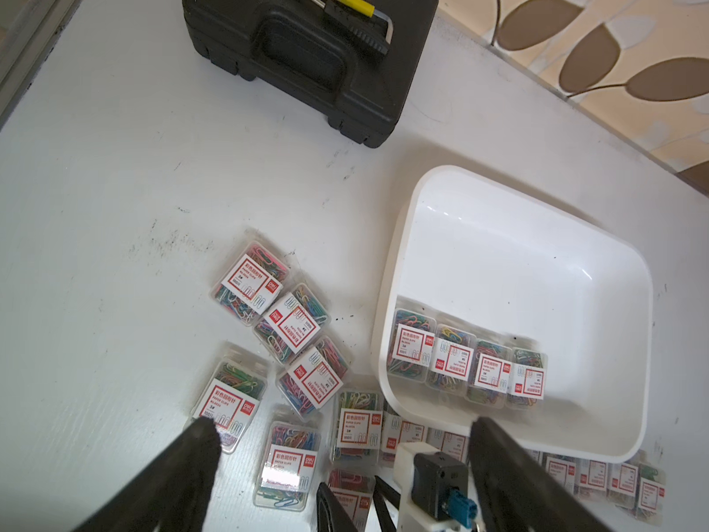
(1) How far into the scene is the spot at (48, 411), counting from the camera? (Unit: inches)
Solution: 10 inches
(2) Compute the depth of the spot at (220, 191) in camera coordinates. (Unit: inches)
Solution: 12 inches
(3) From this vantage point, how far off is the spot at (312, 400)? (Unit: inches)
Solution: 12 inches
